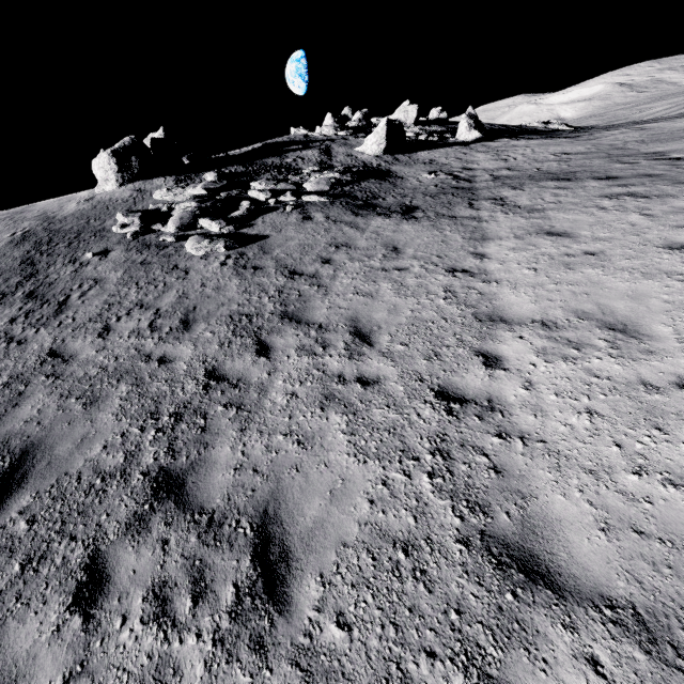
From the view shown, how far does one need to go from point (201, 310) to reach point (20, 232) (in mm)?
12101

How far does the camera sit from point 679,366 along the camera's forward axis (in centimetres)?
441

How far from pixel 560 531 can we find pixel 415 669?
1.81 meters

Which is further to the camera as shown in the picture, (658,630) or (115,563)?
(115,563)

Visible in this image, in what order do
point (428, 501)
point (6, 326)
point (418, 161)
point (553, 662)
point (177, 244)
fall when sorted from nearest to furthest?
point (553, 662) < point (428, 501) < point (6, 326) < point (177, 244) < point (418, 161)

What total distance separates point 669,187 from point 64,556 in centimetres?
1480

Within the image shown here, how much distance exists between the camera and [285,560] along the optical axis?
3.55 meters

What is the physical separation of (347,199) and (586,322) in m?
11.5

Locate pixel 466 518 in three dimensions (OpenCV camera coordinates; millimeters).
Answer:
(1300, 1847, 3570)

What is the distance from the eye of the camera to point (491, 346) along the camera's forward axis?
5707mm

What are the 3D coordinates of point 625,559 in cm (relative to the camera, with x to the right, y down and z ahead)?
(250, 192, 301)

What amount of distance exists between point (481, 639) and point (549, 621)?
22.9 inches

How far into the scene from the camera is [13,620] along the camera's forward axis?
11.3ft

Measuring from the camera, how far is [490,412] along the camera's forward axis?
15.2 ft

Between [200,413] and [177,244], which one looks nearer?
[200,413]

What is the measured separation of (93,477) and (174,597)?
233 cm

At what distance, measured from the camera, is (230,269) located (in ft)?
33.1

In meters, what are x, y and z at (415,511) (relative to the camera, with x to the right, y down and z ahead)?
(0.80, 1.85, 3.73)

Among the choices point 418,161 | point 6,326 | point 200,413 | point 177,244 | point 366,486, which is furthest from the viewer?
point 418,161

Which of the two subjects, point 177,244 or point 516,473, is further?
point 177,244

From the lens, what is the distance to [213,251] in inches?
441

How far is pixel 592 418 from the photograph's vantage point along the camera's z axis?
4.16 metres

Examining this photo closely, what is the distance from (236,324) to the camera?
765 centimetres
